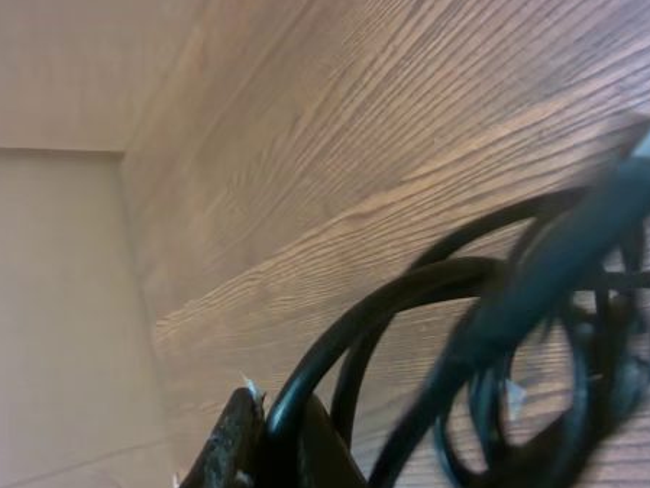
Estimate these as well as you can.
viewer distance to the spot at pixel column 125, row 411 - 89.0 cm
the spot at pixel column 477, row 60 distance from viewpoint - 32.8 cm
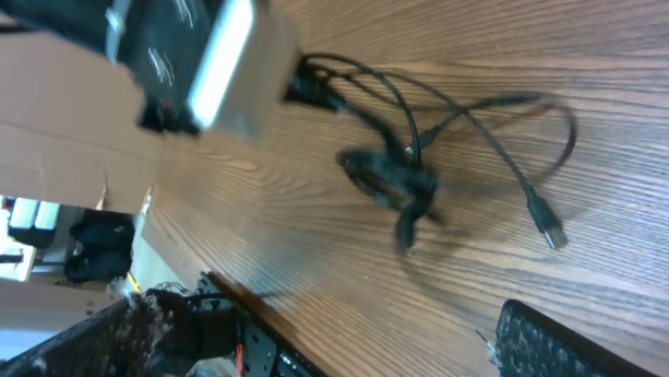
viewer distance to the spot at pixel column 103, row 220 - 305.8 cm
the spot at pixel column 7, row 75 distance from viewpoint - 67.9 cm
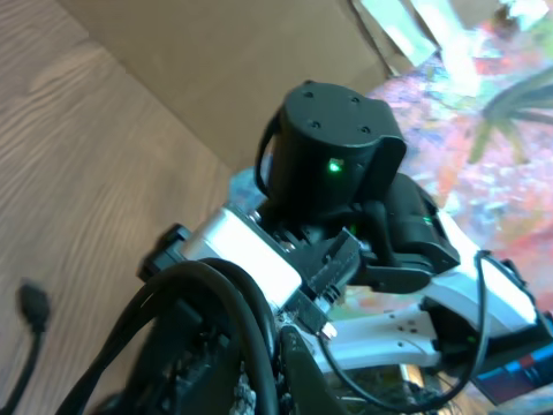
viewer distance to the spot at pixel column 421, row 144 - 92.7 cm
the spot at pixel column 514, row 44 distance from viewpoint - 77.0 cm
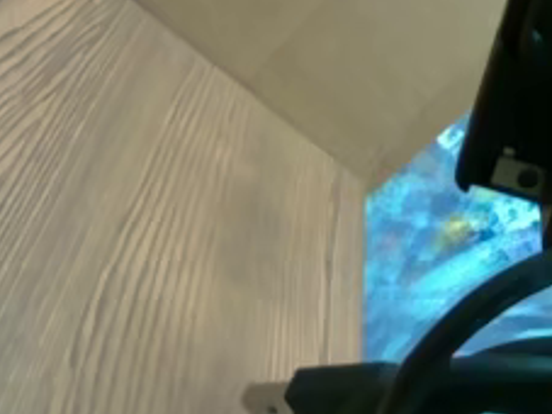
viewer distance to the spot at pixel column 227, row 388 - 62.2 cm
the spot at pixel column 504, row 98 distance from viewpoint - 20.7 cm
